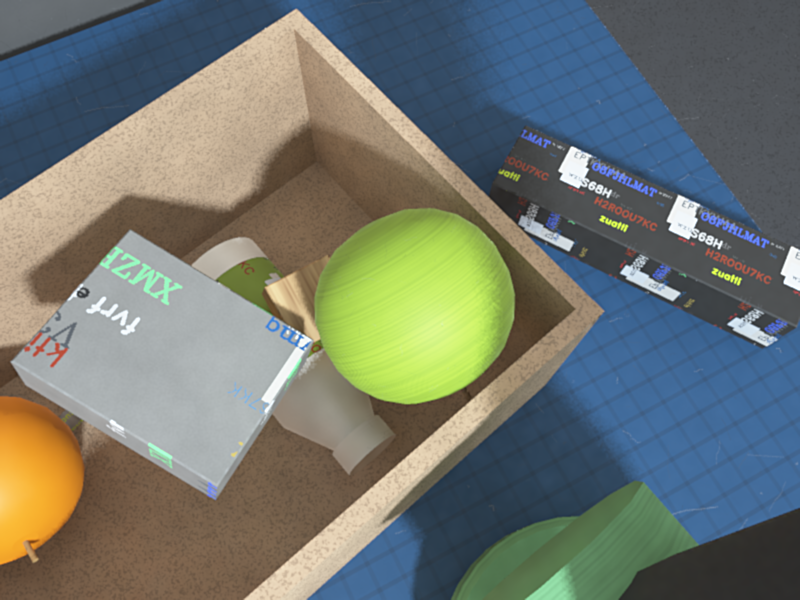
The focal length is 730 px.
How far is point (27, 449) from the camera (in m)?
0.315
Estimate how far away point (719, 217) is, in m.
0.401
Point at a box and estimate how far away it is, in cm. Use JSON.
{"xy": [651, 238], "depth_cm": 39.5}
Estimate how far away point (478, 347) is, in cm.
27.1
